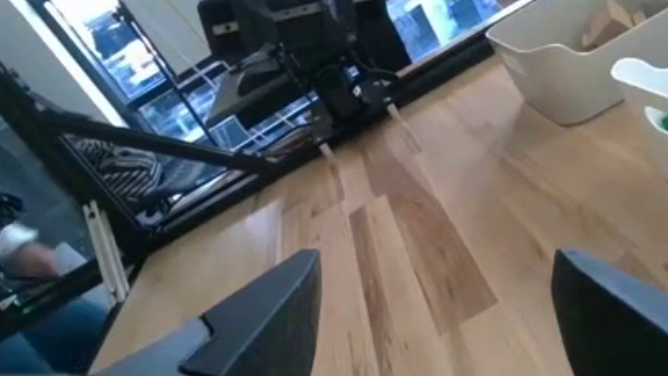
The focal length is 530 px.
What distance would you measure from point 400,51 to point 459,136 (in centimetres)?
51.9

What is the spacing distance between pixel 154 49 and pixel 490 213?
320.9 cm

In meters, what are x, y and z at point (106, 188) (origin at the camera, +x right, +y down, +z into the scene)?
(-0.308, 0.001, 0.761)

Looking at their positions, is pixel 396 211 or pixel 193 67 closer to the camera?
pixel 396 211

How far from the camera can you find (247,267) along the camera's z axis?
22.79 inches

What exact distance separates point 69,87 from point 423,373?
3.67m

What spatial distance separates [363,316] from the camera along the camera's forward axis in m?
0.39

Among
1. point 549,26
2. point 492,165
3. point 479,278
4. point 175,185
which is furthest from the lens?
point 175,185

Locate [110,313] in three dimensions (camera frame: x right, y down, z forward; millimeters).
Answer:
(-277, 156, 695)

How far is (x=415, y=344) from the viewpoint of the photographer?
0.34 metres

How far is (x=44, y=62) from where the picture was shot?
341.5cm

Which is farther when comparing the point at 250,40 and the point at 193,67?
the point at 193,67

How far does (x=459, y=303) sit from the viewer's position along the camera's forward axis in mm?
345

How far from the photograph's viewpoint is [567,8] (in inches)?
20.55

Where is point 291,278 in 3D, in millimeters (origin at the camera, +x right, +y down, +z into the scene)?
(-7, 15, 91)

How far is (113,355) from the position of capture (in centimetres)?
58.2

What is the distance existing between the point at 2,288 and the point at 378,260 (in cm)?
66.8

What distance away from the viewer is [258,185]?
2.537 feet

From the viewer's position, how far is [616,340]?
76 mm

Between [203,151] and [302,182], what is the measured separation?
14.8 cm

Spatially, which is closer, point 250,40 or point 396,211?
point 396,211

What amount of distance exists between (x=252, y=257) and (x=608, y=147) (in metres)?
0.38

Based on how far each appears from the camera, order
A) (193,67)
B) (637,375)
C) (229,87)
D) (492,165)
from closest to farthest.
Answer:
(637,375), (492,165), (229,87), (193,67)
